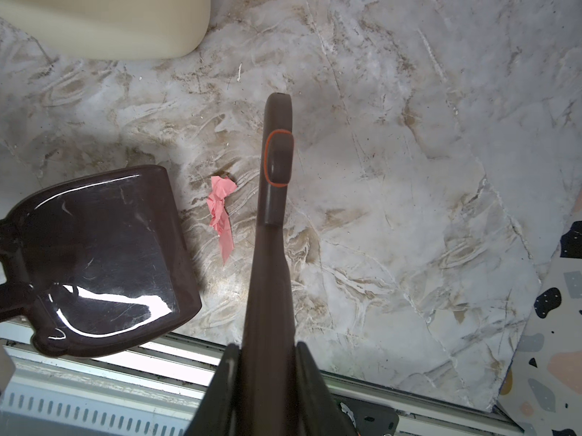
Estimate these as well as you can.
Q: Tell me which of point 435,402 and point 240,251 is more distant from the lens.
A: That's point 435,402.
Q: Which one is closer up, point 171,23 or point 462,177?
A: Closer: point 171,23
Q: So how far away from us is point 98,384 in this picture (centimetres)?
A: Around 28.5 centimeters.
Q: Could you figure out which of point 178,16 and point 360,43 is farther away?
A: point 360,43
